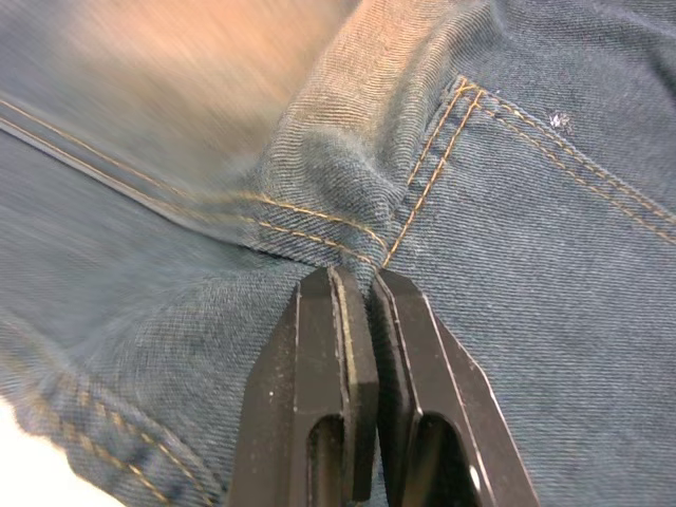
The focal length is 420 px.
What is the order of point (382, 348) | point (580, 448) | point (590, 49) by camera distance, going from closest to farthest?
point (382, 348)
point (580, 448)
point (590, 49)

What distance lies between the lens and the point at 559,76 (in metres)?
0.140

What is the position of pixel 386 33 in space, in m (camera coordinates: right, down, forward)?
(0.015, -0.069, 0.130)

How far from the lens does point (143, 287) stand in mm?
105

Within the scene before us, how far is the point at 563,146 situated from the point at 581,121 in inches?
0.56

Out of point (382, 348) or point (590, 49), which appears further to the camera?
point (590, 49)

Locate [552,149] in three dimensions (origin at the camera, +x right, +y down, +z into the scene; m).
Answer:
(0.068, -0.032, 0.129)

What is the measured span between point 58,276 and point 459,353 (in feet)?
0.332

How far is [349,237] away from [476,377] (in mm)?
48

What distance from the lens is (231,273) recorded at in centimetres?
10.5

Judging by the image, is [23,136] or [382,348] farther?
[23,136]

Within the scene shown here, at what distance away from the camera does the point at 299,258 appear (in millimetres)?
101

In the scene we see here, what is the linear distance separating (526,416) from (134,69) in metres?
0.149

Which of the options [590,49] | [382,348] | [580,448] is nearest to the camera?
[382,348]

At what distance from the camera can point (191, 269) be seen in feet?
0.355

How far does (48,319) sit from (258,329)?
54 mm

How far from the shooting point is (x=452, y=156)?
0.391 ft

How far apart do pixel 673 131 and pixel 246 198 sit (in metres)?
0.141

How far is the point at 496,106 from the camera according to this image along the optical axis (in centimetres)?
12.9

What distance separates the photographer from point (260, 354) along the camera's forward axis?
0.065 m

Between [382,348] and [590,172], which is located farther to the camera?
[590,172]

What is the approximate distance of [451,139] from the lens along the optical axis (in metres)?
0.121

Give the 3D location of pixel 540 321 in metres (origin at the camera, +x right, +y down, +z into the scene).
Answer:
(0.054, 0.018, 0.110)
